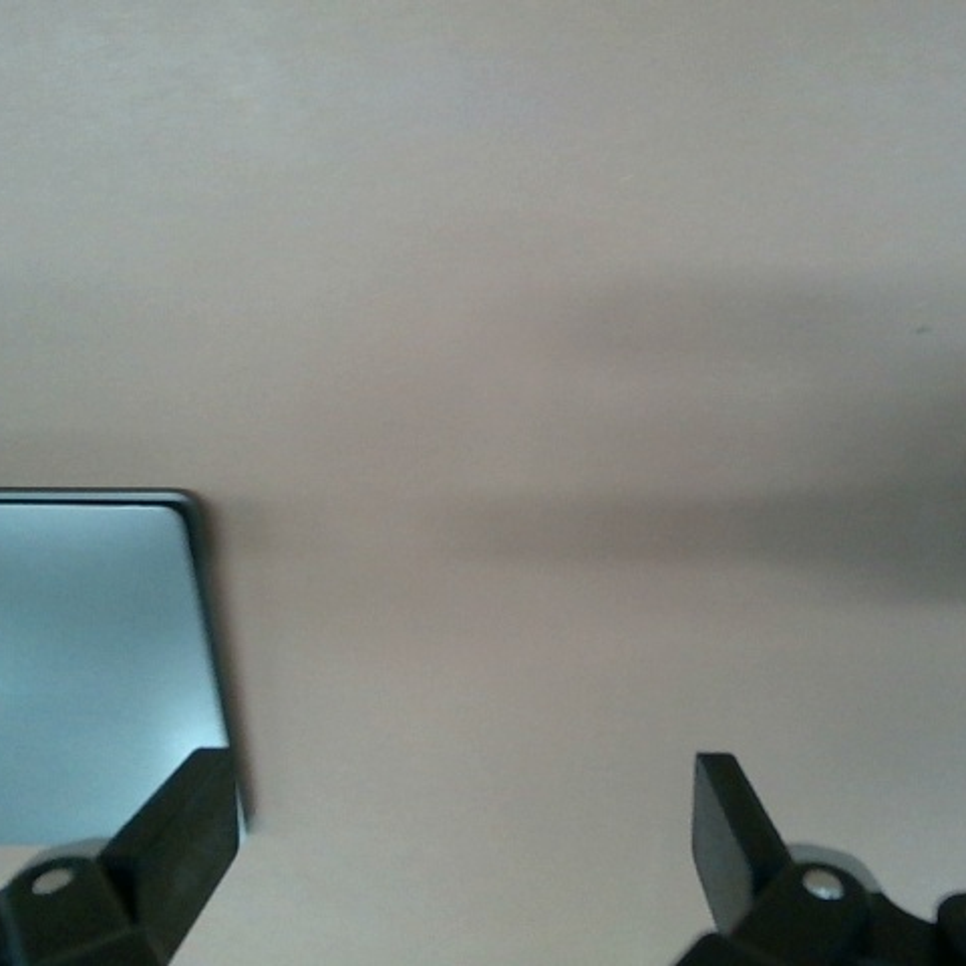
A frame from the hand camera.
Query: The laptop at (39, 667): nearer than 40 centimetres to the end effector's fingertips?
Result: yep
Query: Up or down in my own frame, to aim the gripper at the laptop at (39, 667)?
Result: down
